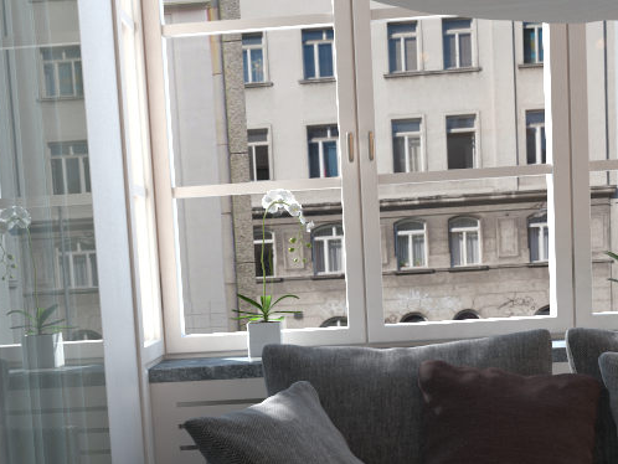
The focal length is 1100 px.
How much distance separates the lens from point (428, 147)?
194ft

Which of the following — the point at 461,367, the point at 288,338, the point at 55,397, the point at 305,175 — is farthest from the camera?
the point at 305,175

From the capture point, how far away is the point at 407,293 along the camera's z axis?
59.0 meters

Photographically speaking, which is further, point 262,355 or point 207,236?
point 207,236

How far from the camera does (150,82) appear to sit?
3732mm

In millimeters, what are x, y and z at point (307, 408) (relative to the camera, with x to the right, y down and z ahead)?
(-4, 467, 2882)

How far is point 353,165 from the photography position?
371cm

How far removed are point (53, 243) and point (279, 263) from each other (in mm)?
58913

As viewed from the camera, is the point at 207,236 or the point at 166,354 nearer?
the point at 166,354

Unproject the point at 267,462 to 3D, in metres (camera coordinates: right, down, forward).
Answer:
(-0.10, 0.55, 2.61)

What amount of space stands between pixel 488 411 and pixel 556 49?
137 cm

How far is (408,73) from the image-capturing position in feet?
195

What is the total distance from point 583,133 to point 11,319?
2273 millimetres

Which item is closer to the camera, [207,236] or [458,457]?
[458,457]

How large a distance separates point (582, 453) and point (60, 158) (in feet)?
4.95

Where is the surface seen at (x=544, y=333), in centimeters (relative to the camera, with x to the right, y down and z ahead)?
(67, 29, 313)

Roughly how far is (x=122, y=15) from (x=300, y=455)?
5.08 feet

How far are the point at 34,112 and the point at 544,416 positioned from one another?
1506 millimetres

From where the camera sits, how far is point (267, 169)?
61.6m

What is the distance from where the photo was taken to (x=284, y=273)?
61130mm

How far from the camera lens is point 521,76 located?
5736 cm

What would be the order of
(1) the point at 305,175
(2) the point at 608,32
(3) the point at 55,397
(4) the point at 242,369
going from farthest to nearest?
1. (1) the point at 305,175
2. (2) the point at 608,32
3. (4) the point at 242,369
4. (3) the point at 55,397

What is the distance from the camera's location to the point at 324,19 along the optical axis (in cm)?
374
